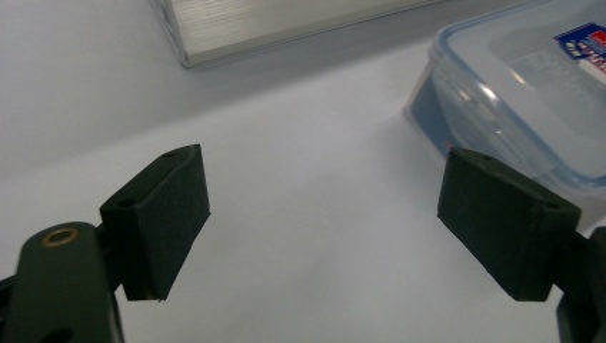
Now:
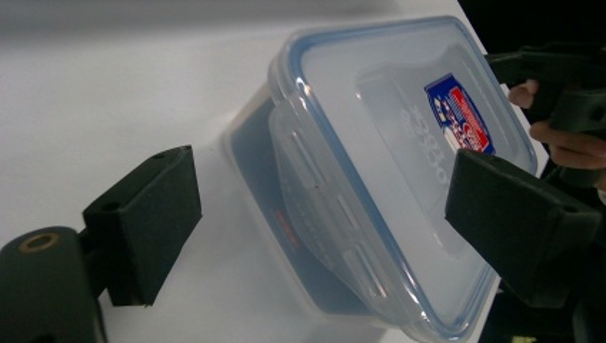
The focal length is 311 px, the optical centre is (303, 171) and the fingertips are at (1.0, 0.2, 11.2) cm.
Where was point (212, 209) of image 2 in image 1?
[393, 154]
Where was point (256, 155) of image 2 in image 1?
[428, 108]
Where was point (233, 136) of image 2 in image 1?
[411, 104]
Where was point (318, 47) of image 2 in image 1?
[458, 32]
